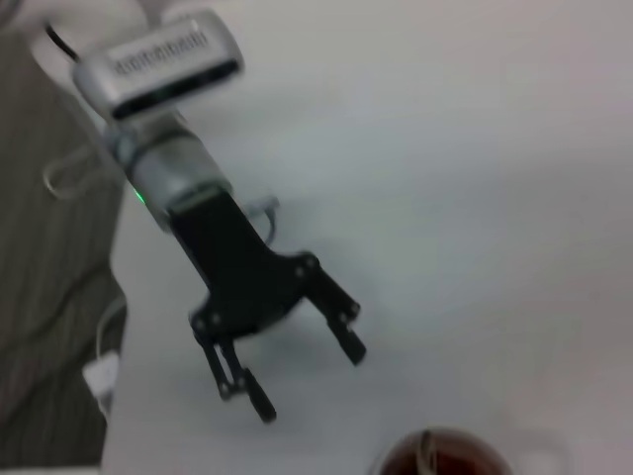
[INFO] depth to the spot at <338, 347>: 45.3 cm
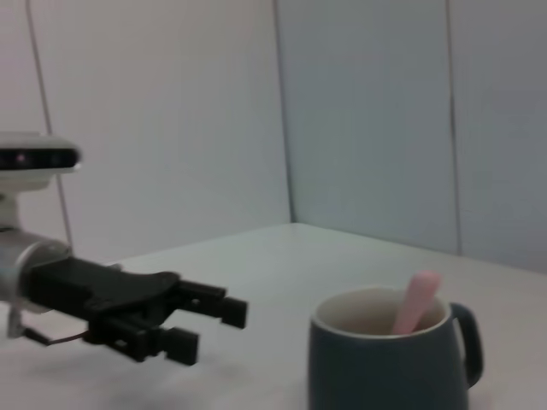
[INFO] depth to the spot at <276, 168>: 97.0 cm
